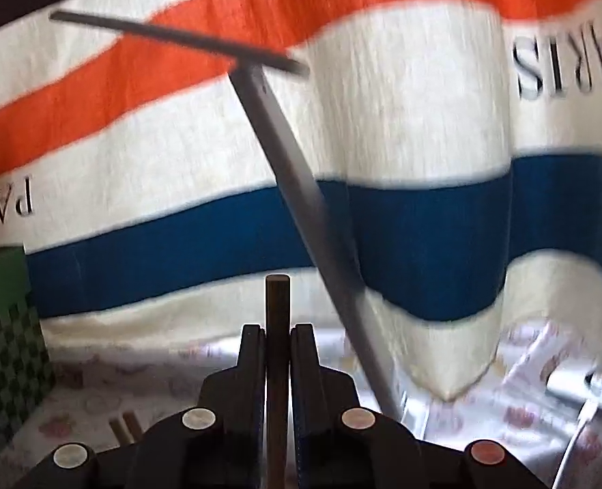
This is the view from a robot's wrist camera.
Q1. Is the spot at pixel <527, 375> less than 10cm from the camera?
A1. no

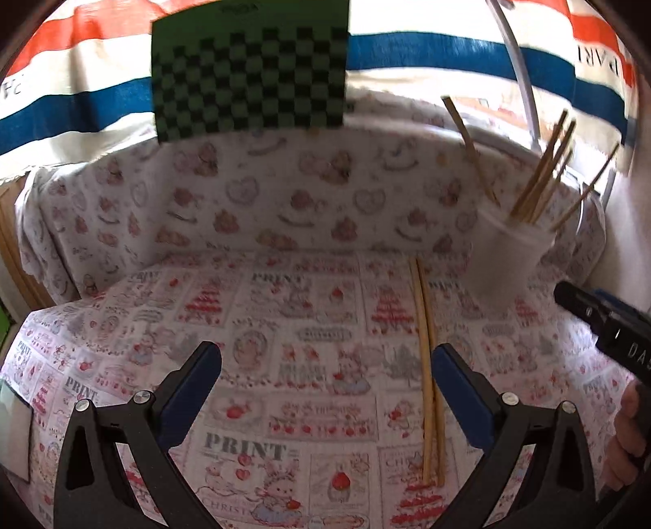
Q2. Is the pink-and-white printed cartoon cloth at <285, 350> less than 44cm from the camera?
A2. yes

